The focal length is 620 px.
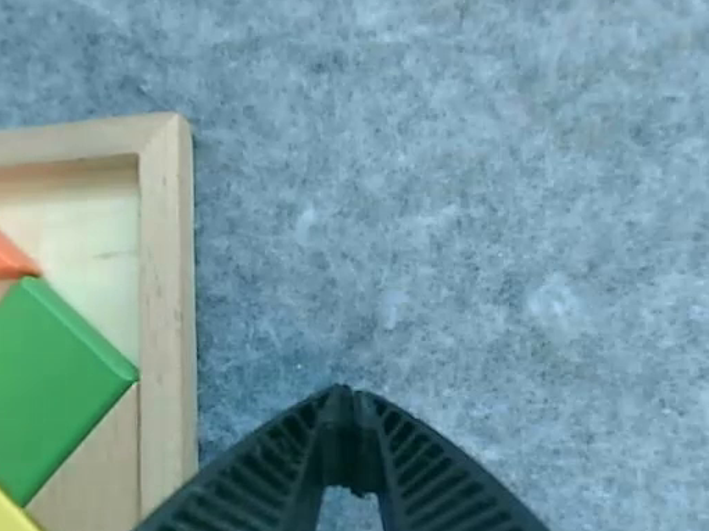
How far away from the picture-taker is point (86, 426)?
13.4 centimetres

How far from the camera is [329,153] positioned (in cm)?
14.7

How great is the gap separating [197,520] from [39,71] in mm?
126

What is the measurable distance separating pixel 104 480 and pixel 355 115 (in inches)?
3.81

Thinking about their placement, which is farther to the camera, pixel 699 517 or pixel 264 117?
pixel 264 117

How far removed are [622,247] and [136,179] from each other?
111mm

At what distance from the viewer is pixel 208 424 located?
14.0 cm

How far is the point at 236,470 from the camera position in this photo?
9.8 cm

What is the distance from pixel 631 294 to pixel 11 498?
13.8 cm

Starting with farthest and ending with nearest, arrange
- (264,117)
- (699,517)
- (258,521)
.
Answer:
(264,117), (699,517), (258,521)

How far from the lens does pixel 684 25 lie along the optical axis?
141 mm

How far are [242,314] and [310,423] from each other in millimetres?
39

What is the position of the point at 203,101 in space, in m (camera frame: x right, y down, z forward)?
(-0.036, -0.039, 0.155)

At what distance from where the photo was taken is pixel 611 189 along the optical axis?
5.38 inches

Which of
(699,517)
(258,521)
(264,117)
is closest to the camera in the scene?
(258,521)

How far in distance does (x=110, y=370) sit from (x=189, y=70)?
0.07 metres

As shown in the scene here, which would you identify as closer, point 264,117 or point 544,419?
point 544,419

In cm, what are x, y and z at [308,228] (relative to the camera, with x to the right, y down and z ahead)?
(-1.0, -0.9, 14.5)

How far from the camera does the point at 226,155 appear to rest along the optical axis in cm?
15.1

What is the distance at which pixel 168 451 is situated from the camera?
131 millimetres

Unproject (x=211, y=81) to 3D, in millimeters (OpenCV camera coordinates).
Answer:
(-34, -44, 155)

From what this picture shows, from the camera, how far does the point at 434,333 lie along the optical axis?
0.14 metres

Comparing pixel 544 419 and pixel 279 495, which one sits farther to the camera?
pixel 544 419
